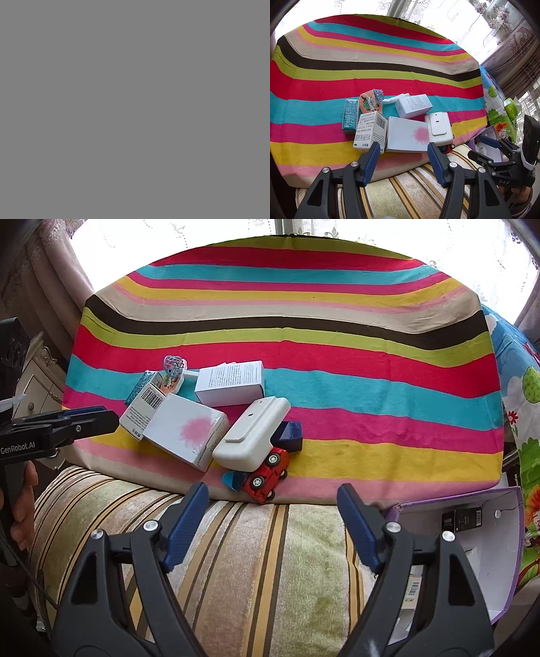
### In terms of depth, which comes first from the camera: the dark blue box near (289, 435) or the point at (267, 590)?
The point at (267, 590).

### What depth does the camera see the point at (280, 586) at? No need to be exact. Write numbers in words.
Eleven centimetres.

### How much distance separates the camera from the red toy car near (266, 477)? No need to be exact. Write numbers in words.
Nineteen centimetres.

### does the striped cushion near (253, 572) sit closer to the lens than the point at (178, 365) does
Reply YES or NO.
YES.

